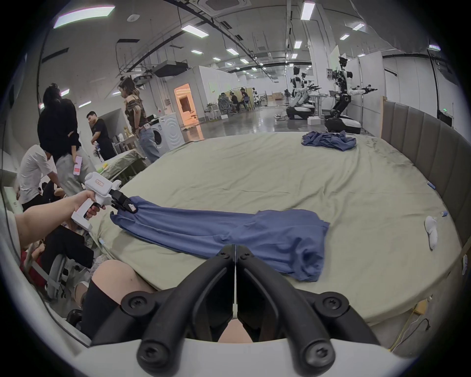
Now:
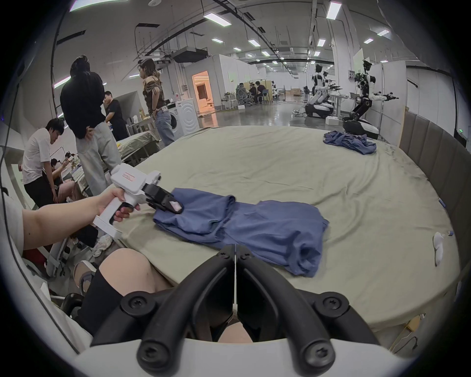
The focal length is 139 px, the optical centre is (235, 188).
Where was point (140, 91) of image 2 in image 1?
[123, 109]
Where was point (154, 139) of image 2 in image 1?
[140, 156]
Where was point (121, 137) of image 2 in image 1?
[109, 157]
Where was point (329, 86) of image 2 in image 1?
[308, 87]
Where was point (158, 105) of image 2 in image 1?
[140, 123]
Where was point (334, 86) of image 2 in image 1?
[313, 86]
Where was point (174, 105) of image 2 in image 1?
[157, 121]
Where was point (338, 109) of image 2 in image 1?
[319, 108]
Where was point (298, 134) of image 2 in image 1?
[277, 139]
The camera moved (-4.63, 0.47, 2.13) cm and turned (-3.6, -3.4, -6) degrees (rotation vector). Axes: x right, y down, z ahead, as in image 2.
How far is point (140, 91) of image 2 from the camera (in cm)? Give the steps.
Same point in image 1: (123, 109)
Lens distortion: too large to triangulate
Estimated depth ≈ 468.7 cm
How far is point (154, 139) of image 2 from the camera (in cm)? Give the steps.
Same point in image 1: (140, 156)
Lens distortion: too large to triangulate
Estimated depth ≈ 161.9 cm
